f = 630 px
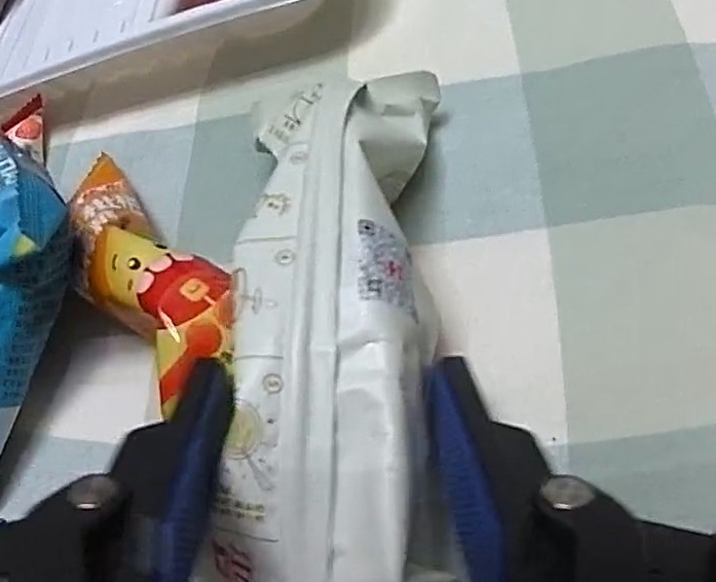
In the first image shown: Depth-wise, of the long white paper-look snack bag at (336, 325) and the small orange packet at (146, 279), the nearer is the long white paper-look snack bag.
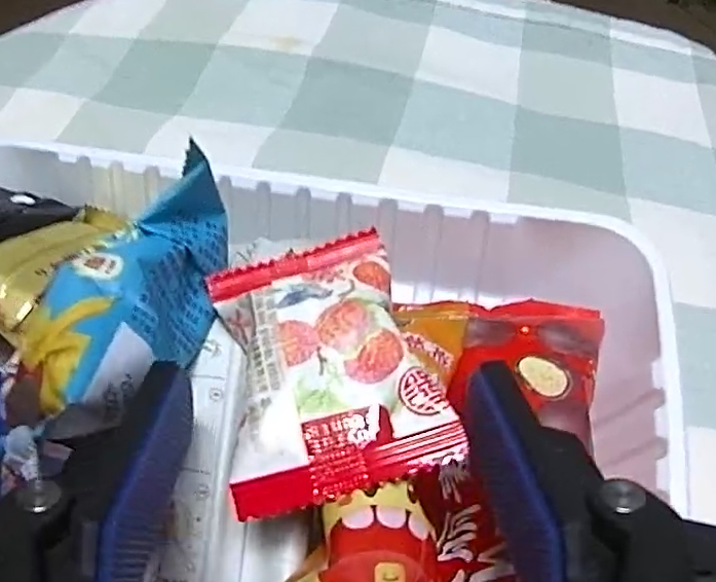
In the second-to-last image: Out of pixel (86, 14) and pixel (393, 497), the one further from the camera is pixel (86, 14).
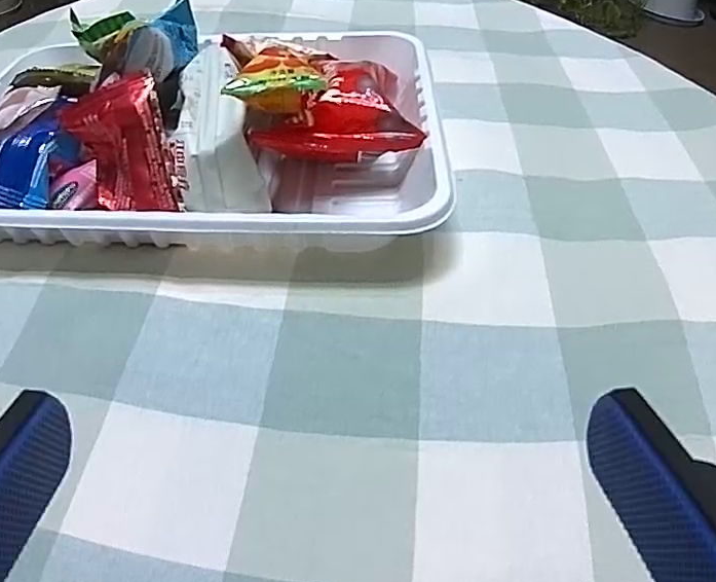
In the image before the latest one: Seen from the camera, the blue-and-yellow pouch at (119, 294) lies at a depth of 12.5 centimeters.
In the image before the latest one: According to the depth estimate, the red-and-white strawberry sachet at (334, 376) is 12.6 centimeters from the camera.
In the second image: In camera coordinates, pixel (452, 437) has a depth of 11.7 centimeters.
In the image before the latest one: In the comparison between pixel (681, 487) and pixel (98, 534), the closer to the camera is pixel (98, 534).
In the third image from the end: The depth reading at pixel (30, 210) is 14.3 centimeters.
